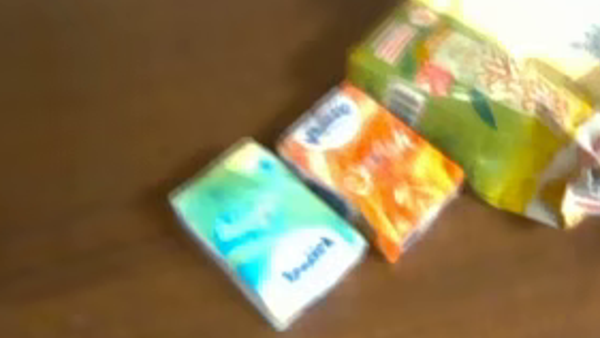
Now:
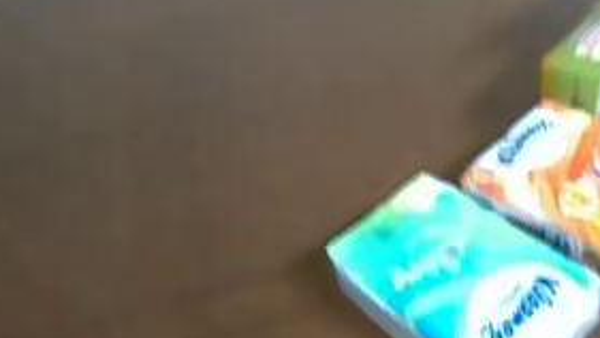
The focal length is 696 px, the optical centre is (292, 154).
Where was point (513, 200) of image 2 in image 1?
[313, 169]
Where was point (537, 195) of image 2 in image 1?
[329, 171]
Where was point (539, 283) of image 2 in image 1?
[322, 242]
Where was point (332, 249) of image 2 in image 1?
[173, 200]
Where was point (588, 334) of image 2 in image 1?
[349, 273]
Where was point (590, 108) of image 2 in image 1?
[379, 98]
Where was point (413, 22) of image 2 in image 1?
out of view
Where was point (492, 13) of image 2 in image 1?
out of view
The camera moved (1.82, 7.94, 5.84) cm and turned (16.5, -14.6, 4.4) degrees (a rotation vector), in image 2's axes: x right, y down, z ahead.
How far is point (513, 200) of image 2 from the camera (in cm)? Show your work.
In image 1: (313, 169)
Lens distortion: small
Corrected for the turn = (313, 169) rotated by (-16.5, 14.6, -4.4) degrees = (512, 374)
Shift in y = 374 - 200 = 174 px
Pixels from centre = 374 - 154 = 220 px
Depth = (focal length · move down - pixels from centre · move ahead) / shift = (696 · 7.94 - 220 · 5.84) / 174 = (5526.24 - 1284.8) / 174 = 4241.44 / 174 = 24.4 cm
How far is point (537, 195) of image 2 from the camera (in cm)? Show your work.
In image 1: (329, 171)
Lens distortion: small
Corrected for the turn = (329, 171) rotated by (-16.5, 14.6, -4.4) degrees = (531, 375)
Shift in y = 375 - 195 = 180 px
Pixels from centre = 375 - 154 = 221 px
Depth = (focal length · move down - pixels from centre · move ahead) / shift = (696 · 7.94 - 221 · 5.84) / 180 = (5526.24 - 1290.64) / 180 = 4235.6 / 180 = 23.5 cm
